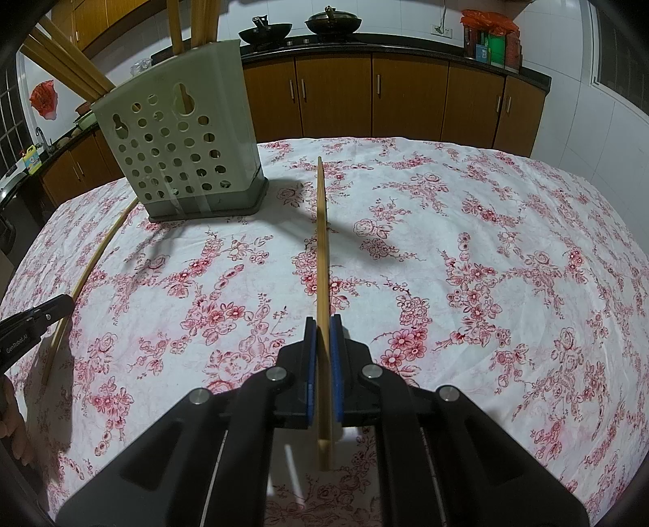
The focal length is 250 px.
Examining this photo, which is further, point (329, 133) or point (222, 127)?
point (329, 133)

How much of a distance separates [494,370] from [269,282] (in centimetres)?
14.6

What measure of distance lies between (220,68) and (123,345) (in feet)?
0.644

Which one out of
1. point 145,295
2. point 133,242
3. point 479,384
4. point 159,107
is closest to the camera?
point 479,384

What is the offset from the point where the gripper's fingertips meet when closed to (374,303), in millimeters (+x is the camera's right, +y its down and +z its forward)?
(29, -14, 12)

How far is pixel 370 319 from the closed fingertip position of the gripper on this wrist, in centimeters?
2.6

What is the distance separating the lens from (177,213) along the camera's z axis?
0.208 m

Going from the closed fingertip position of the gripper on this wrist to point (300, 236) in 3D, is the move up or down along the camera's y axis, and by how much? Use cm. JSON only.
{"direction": "up", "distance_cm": 5.7}

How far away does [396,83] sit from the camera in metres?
0.987

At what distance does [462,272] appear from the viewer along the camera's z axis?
5.90 inches

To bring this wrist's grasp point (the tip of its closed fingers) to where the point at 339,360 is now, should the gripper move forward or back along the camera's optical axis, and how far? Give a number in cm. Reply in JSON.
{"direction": "back", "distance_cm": 4.3}

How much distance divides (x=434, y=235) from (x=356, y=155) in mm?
145

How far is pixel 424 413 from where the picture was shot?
6.1 centimetres

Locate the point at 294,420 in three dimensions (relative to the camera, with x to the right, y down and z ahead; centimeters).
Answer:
(-0.8, 4.5, 6.2)

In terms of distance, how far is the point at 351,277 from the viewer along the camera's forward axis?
0.154m

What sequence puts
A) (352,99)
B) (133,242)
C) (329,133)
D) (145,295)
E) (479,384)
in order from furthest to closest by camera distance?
(329,133) → (352,99) → (133,242) → (145,295) → (479,384)

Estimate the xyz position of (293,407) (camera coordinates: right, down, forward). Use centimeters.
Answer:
(-0.8, 4.2, 6.4)

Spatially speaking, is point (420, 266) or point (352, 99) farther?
point (352, 99)

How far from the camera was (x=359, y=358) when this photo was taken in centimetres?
8.9

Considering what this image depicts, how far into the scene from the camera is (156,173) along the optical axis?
0.561 feet

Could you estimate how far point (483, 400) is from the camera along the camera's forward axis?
95 millimetres

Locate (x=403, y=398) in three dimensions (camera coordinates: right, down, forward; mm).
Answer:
(24, 40, 63)

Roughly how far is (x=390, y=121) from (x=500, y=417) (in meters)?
1.401

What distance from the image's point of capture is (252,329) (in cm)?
13.4

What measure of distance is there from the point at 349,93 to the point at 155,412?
54.09 inches

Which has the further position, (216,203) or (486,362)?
(216,203)

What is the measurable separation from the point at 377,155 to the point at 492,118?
4.671ft
